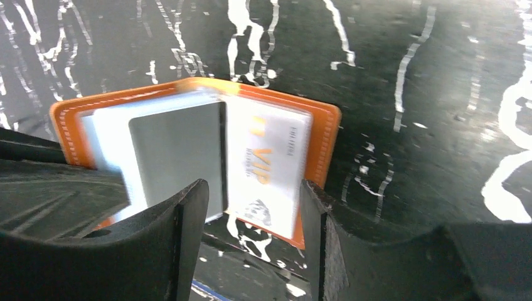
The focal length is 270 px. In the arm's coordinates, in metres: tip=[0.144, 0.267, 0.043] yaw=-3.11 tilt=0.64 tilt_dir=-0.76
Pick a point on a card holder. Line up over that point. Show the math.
Card holder: pixel (67, 111)
Where the gripper would land: (264, 173)
Offset right in the picture ≈ -0.069 m
Offset up in the picture ≈ 0.045 m
Picture right, in the arm's axes = (cos(yaw), sin(yaw)) = (cos(-3.11), sin(-3.11)) = (-1.000, -0.032)
Picture up, in the arm's axes = (-sin(yaw), cos(yaw)) = (0.032, -1.000)
Move = offset right × picture right + offset up × picture up = -0.069 × (-1.000, -0.032) + 0.045 × (0.032, -1.000) = (0.070, -0.043) m
New position = tip + move = (0.144, 0.267) + (0.070, -0.043) = (0.214, 0.224) m
Length of the move = √(0.070² + (-0.043)²) = 0.082 m
Already lined up (within 0.02 m)? 0.082 ≥ 0.02, so no
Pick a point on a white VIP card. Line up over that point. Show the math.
White VIP card: pixel (268, 128)
Where the gripper would land: (264, 173)
Offset right in the picture ≈ 0.003 m
Offset up in the picture ≈ 0.029 m
Picture right, in the arm's axes = (cos(yaw), sin(yaw)) = (cos(-3.11), sin(-3.11)) = (-1.000, -0.032)
Picture up, in the arm's axes = (-sin(yaw), cos(yaw)) = (0.032, -1.000)
Move = offset right × picture right + offset up × picture up = 0.003 × (-1.000, -0.032) + 0.029 × (0.032, -1.000) = (-0.002, -0.029) m
New position = tip + move = (0.144, 0.267) + (-0.002, -0.029) = (0.142, 0.238) m
Length of the move = √((-0.002)² + (-0.029)²) = 0.029 m
Already lined up (within 0.02 m)? 0.029 ≥ 0.02, so no
